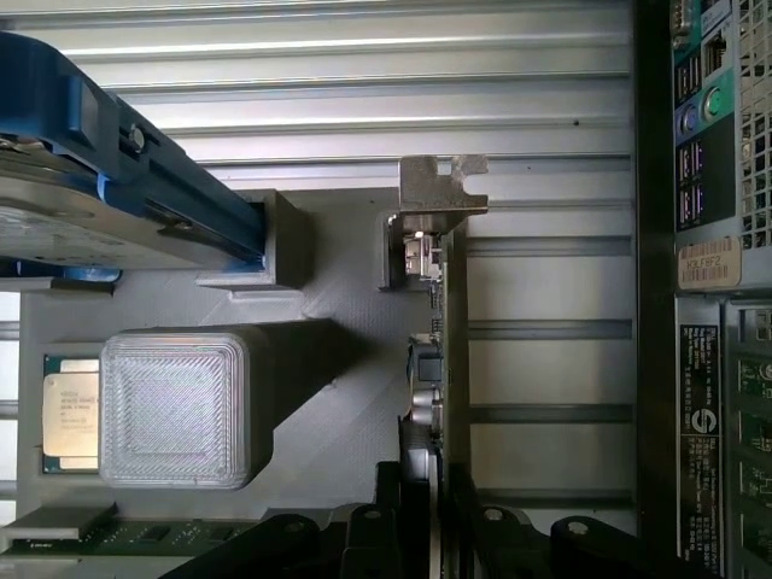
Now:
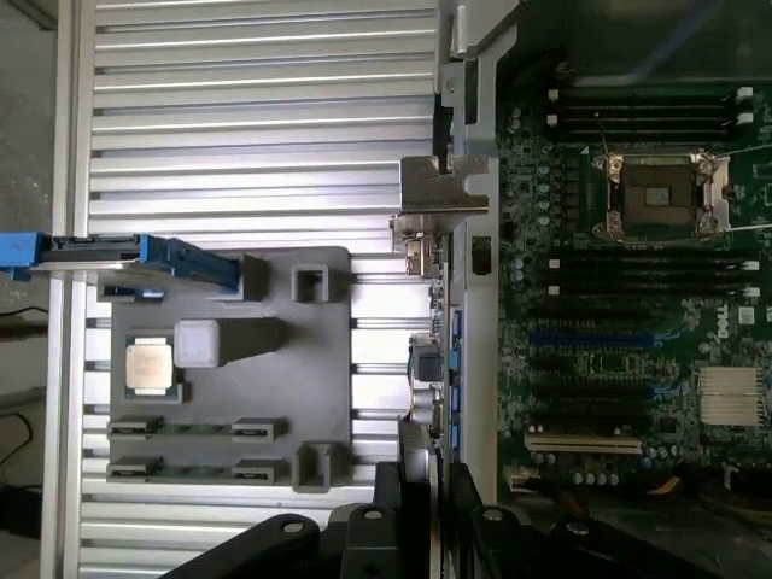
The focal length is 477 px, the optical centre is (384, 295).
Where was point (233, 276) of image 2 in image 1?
[254, 236]
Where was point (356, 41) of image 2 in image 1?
out of view
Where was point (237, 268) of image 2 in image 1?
[262, 220]
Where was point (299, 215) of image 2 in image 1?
[369, 132]
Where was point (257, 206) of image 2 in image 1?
[291, 118]
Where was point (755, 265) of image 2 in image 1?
out of view
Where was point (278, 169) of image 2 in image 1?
[328, 51]
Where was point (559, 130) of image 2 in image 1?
out of view
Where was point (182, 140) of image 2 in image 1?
[153, 0]
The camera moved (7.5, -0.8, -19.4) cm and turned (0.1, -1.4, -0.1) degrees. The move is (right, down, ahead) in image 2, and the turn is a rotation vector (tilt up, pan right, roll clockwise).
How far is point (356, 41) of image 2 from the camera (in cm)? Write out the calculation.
In image 1: out of view, so can't triangulate
Depth by eye ≈ 42.8 cm
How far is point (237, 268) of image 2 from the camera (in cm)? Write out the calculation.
In image 1: (262, 220)
Lens distortion: small
Corrected for the turn = (262, 220) rotated by (-0.1, 1.4, 0.1) degrees = (275, 221)
Shift in y = 221 - 268 = -47 px
Pixels from centre = 221 - 295 = -74 px
Depth = (focal length * move down - pixels from centre * move ahead) / shift = (477 * (-0.8) - (-74) * (-19.4)) / (-47) = (-381.6 - 1435.6) / (-47) = -1817.2 / (-47) = 38.7 cm
